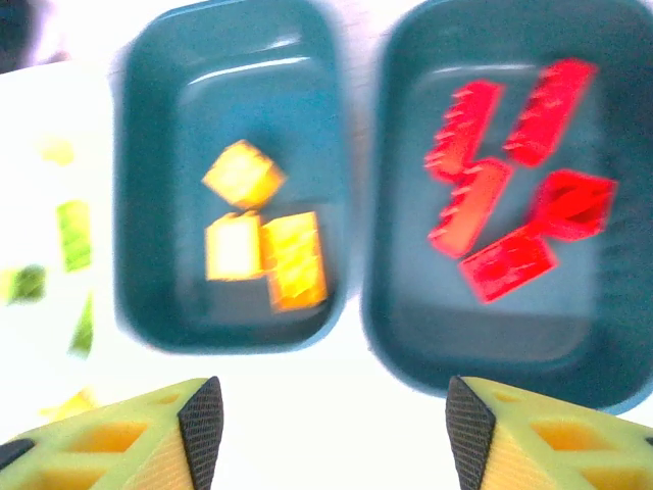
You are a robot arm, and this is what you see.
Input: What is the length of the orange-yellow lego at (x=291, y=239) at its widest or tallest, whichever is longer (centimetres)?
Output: About 6.6 cm
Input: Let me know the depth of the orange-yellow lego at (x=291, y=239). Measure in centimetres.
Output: About 28.8 cm
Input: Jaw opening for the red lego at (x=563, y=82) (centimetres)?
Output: About 3.1 cm
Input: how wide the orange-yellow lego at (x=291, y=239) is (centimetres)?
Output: About 4.2 cm
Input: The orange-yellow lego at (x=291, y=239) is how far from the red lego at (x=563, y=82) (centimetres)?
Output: About 20.6 cm
